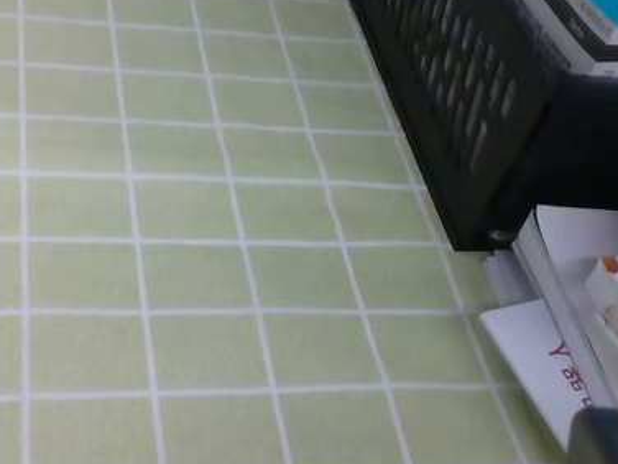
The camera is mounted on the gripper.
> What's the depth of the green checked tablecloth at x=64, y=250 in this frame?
approx. 0.387 m
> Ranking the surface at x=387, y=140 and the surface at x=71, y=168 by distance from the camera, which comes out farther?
the surface at x=387, y=140
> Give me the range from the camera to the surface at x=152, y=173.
approx. 0.426 m
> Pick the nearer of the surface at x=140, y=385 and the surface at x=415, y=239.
the surface at x=140, y=385
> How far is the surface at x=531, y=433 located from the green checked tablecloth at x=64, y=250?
approx. 0.194 m
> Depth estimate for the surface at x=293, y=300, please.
approx. 0.402 m
